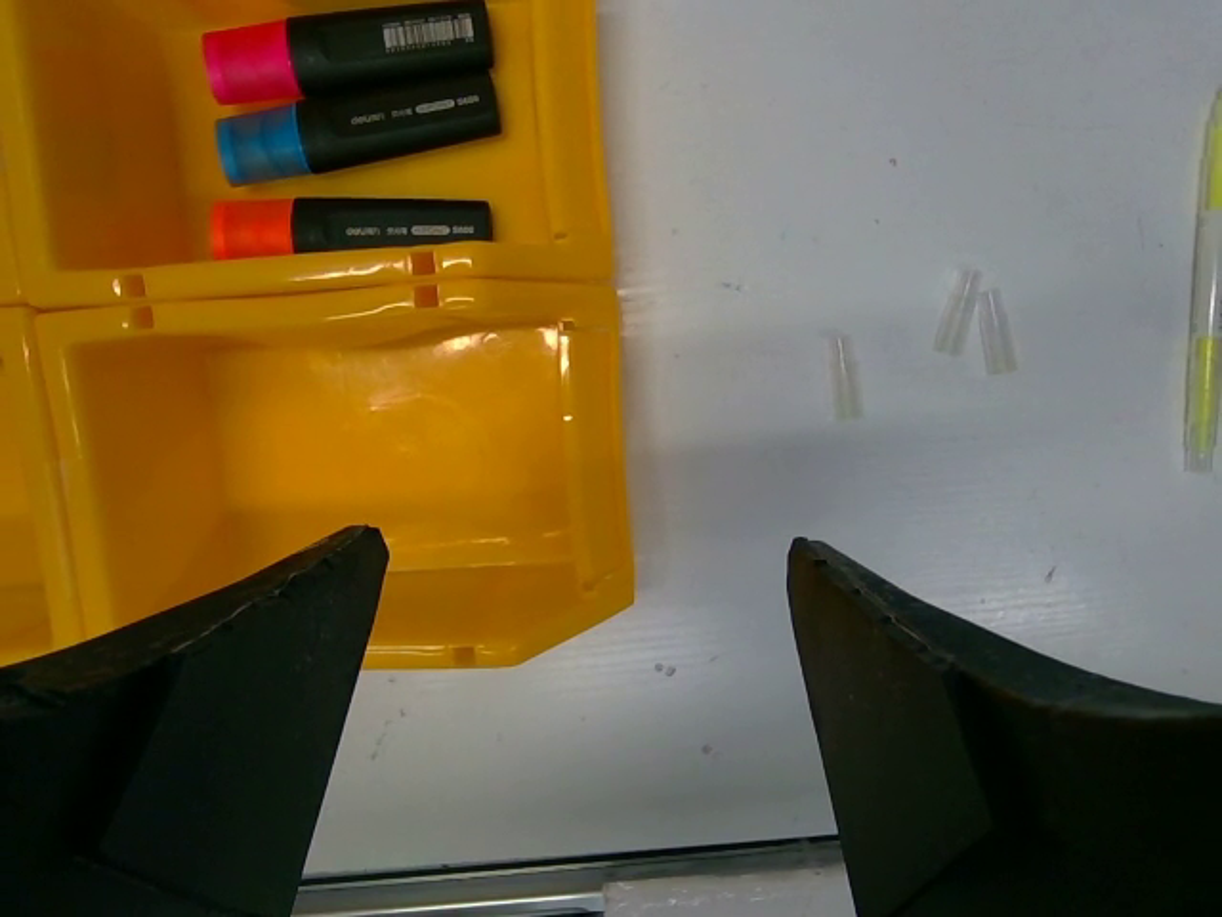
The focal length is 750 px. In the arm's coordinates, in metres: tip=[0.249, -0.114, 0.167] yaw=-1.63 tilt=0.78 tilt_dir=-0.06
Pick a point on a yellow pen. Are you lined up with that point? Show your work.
Yellow pen: pixel (1207, 295)
Where the gripper would land if lowered vertically: (595, 479)
Offset right in the image: about 0.238 m
Offset up in the image: about 0.070 m
Image right, in the arm's axes = (cos(yaw), sin(yaw)) = (cos(-1.63), sin(-1.63)) = (-0.059, -0.998)
Image up, in the arm's axes = (-sin(yaw), cos(yaw)) = (0.998, -0.059)
Move = offset right * image right + offset up * image up = 0.238 * (-0.059, -0.998) + 0.070 * (0.998, -0.059) = (0.056, -0.242) m
New position = tip + move = (0.249, -0.114) + (0.056, -0.242) = (0.305, -0.356) m
Distance to move = sqrt(0.056^2 + (-0.242)^2) = 0.248 m
Lined up (within 0.02 m)? 0.248 >= 0.02, so no
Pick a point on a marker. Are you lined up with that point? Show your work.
Marker: pixel (302, 56)
Where the gripper would land if lowered vertically: (595, 479)
Offset right in the image: about -0.107 m
Offset up in the image: about 0.151 m
Image right, in the arm's axes = (cos(yaw), sin(yaw)) = (cos(-1.63), sin(-1.63)) = (-0.059, -0.998)
Image up, in the arm's axes = (-sin(yaw), cos(yaw)) = (0.998, -0.059)
Move = offset right * image right + offset up * image up = -0.107 * (-0.059, -0.998) + 0.151 * (0.998, -0.059) = (0.157, 0.098) m
New position = tip + move = (0.249, -0.114) + (0.157, 0.098) = (0.406, -0.016) m
Distance to move = sqrt(0.157^2 + 0.098^2) = 0.185 m
Lined up (within 0.02 m)? 0.185 >= 0.02, so no
